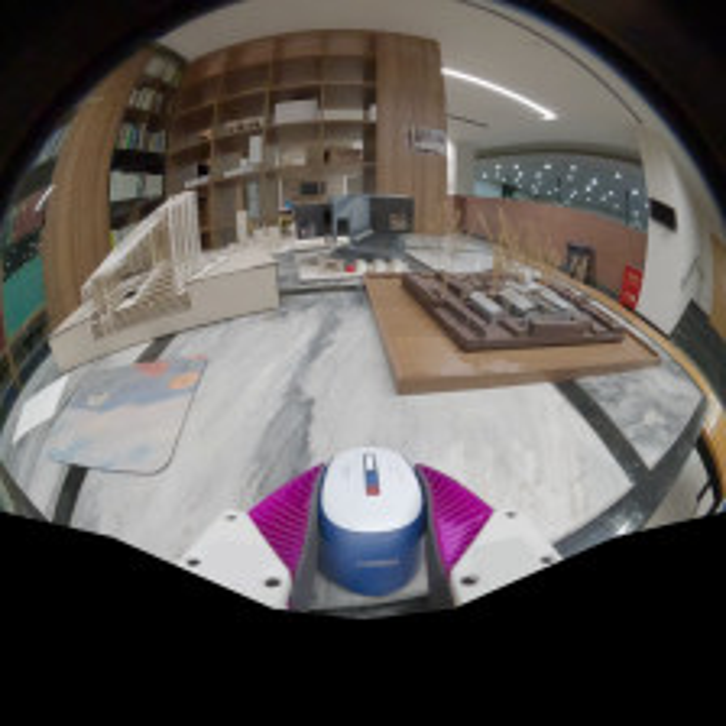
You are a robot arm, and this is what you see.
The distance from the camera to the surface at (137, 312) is 37.8 cm.
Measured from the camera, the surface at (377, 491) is 12.3 cm away.
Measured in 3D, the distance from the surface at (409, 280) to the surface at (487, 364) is 27.4 cm.
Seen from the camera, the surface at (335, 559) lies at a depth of 11.0 cm.
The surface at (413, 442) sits 23.5 cm from the camera.
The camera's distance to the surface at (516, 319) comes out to 38.2 cm.
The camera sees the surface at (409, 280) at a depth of 53.5 cm.
